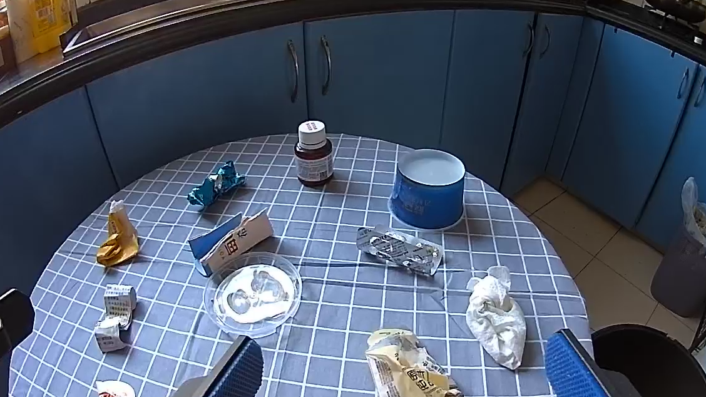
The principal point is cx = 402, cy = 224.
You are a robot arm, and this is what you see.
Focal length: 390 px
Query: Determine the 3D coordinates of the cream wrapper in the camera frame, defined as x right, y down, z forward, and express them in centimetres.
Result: (0.7, 10.6, 24.6)
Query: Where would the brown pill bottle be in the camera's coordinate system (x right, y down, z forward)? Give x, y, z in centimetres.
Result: (-10.0, -8.3, 41.9)
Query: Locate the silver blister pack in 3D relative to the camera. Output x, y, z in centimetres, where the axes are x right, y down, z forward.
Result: (-0.2, 1.7, 33.8)
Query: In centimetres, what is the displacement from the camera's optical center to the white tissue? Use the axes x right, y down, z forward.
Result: (7.3, 7.0, 29.3)
